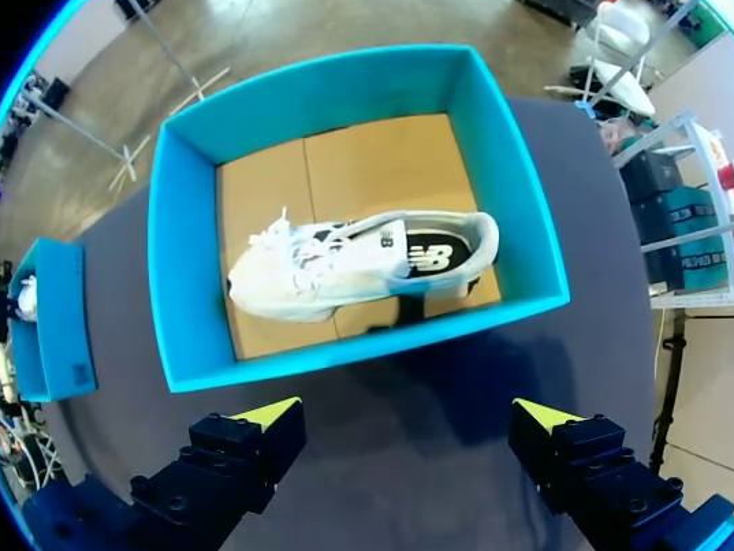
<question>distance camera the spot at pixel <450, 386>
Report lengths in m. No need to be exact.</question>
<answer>0.33</answer>
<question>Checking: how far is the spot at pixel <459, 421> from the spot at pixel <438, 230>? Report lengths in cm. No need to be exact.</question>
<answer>24</answer>
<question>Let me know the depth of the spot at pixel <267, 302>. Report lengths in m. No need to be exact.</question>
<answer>0.29</answer>
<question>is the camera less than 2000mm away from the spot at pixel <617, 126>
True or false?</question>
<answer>True.</answer>
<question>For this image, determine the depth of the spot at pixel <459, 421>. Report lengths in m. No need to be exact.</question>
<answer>0.32</answer>
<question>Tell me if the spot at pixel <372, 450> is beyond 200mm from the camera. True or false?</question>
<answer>True.</answer>
